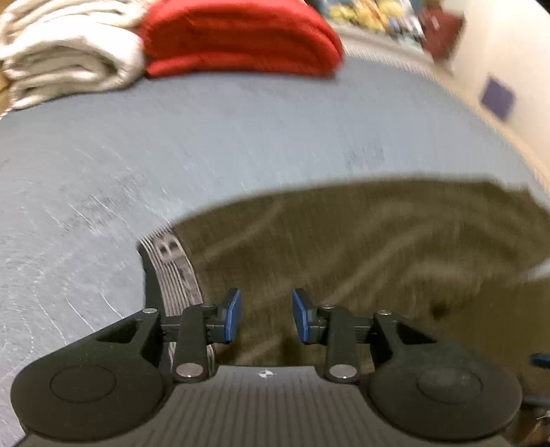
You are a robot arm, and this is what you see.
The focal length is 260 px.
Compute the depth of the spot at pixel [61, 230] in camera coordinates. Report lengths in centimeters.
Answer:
28.3
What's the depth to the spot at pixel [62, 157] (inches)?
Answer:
15.4
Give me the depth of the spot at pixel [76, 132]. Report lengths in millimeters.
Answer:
461
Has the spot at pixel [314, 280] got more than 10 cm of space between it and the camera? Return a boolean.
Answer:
True
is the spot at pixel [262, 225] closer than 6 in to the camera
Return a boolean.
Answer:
False
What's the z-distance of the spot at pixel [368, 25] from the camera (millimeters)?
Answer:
1200
